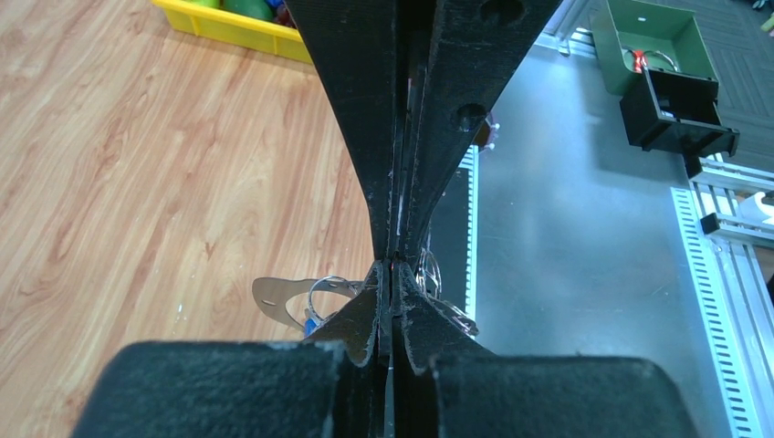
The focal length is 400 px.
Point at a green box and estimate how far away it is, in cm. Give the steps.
Position in the image: (652, 42)
Edge pixels: (596, 50), (699, 34)
Size in pixels = sqrt((699 - 596)**2 + (50 - 34)**2) = 104 px
Real size ~ 20.9 cm
Depth = focal length * real size / size in pixels = 400 * 20.9 / 104 = 80.4 cm
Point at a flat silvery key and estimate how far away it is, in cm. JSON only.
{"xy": [274, 301], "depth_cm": 46.2}
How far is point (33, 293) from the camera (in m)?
0.420
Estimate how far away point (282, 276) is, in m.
0.477
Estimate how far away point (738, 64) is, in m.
2.374
